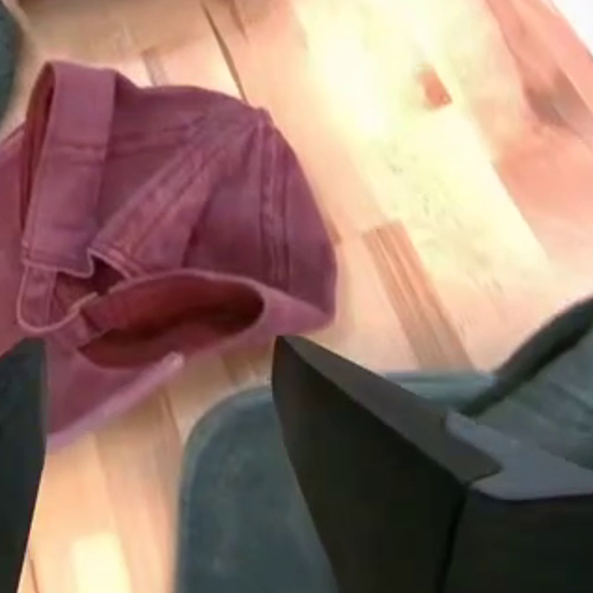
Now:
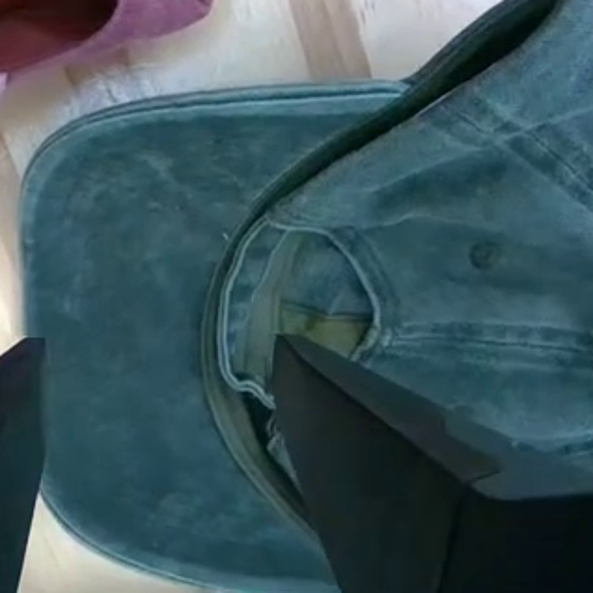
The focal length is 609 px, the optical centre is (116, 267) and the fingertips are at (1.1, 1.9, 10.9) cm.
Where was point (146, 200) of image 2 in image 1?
[286, 468]
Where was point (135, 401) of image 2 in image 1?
out of view
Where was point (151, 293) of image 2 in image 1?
[290, 557]
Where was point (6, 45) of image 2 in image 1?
[184, 338]
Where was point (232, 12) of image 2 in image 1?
[354, 322]
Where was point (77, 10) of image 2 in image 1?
[235, 316]
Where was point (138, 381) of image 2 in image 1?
out of view
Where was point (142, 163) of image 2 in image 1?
[283, 434]
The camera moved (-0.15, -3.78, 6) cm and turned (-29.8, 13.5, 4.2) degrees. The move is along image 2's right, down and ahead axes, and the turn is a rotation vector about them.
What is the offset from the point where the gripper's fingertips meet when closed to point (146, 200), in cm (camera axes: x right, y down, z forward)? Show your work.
Match in image 1: (286, 468)
Lens distortion: small
Without the rotation = (286, 468) rotated by (29.8, -13.5, -4.2) degrees = (135, 133)
Parallax in y = 133 − 200 = -67 px
Pixels from centre = 133 − 267 = -134 px
Depth = (focal length × move down − pixels from centre × move ahead) ÷ parallax = (609 × (-3.78) − (-134) × 6) ÷ (-67) = (-2302.02 − (-804)) ÷ (-67) = -1498.02 ÷ (-67) = 22.4 cm
Right of the camera = (x − centre x) × depth ÷ focal length = (146 − 116) × 22.4 ÷ 609 = 1.1 cm
Down from the camera = (y − centre y) × depth ÷ focal length = (200 − 267) × 22.4 ÷ 609 = -2.5 cm
From the fingertips = (right, down, depth) − fingertips = (1.1, -2.5, 22.4) − (1.1, 1.9, 10.9) = (0.0, -4.4, 11.5) cm
Would closing now pinch that exact spot? no
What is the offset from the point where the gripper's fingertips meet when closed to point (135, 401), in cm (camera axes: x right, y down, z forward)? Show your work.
Match in image 1: out of view, so can't triangulate
Depth ≈ 23.6 cm
Right of the camera = (x − centre x) × depth ÷ focal length = (135 − 116) × 23.6 ÷ 609 = 0.7 cm
Down from the camera = (y − centre y) × depth ÷ focal length = (401 − 267) × 23.6 ÷ 609 = 5.2 cm
From the fingertips = (right, down, depth) − fingertips = (0.7, 5.2, 23.6) − (1.1, 1.9, 10.9) = (-0.4, 3.3, 12.7) cm
Would closing now pinch that exact spot? no
